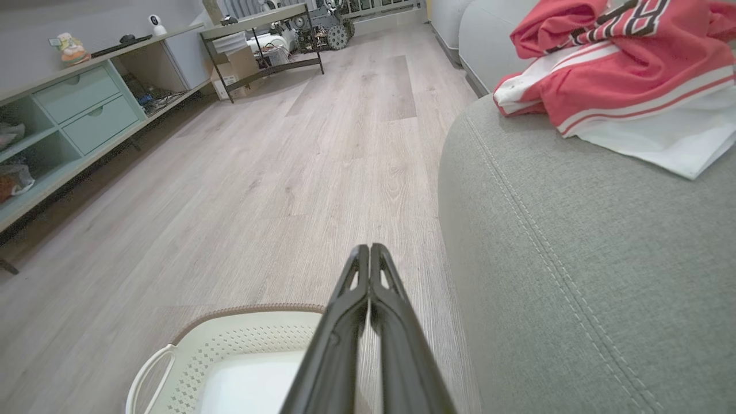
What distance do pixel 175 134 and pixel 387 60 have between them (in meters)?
1.60

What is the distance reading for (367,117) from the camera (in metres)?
1.43

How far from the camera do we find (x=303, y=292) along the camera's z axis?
686mm

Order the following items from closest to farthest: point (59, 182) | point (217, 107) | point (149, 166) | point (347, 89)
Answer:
point (59, 182) < point (149, 166) < point (347, 89) < point (217, 107)

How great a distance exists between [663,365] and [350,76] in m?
2.21

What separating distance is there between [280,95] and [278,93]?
5.6 centimetres

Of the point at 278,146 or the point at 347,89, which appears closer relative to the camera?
the point at 278,146

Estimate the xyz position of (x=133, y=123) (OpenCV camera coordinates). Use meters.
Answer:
(-1.269, -0.454, 1.526)

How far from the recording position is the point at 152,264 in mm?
885

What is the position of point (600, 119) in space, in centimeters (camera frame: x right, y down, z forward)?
(21.8, -8.3, 26.5)

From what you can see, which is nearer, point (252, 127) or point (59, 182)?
point (59, 182)

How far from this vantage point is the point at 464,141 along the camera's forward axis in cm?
42.5

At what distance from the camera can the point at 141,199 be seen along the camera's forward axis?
124.9cm

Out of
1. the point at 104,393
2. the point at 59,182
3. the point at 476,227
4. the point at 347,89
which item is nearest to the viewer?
the point at 476,227

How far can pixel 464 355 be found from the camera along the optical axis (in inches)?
19.84

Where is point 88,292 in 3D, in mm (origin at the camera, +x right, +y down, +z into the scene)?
(-851, 260, 847)

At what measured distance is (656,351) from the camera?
164mm

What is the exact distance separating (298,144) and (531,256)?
1.24 metres

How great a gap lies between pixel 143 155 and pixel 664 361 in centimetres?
220.1

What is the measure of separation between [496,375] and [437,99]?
4.502 ft

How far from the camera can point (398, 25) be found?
10.889ft

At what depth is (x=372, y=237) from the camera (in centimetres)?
77.9

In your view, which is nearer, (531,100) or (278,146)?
(531,100)
